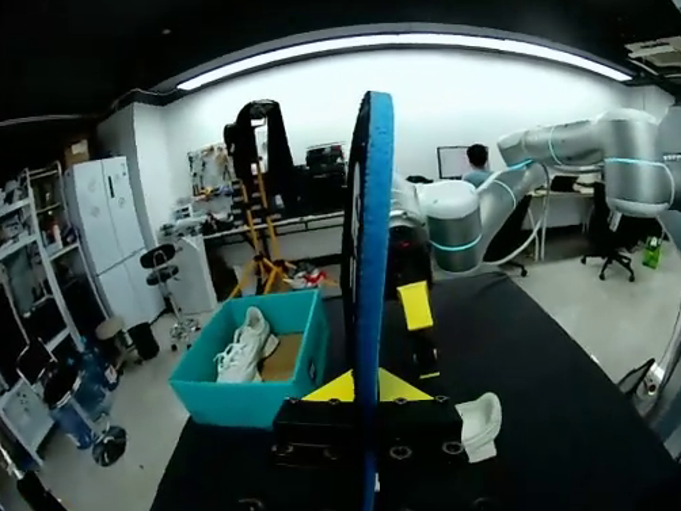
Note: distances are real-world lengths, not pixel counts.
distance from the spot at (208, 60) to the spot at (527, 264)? I'd say 409 centimetres.
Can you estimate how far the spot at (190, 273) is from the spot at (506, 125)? Straight line: 389 centimetres.
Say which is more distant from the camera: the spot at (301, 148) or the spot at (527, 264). My answer is the spot at (301, 148).
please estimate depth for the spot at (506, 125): Its depth is about 270 centimetres.
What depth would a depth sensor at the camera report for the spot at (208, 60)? I'd estimate 235 centimetres.
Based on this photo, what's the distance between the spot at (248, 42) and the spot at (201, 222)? I get 206 centimetres.
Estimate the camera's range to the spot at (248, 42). 229 centimetres.
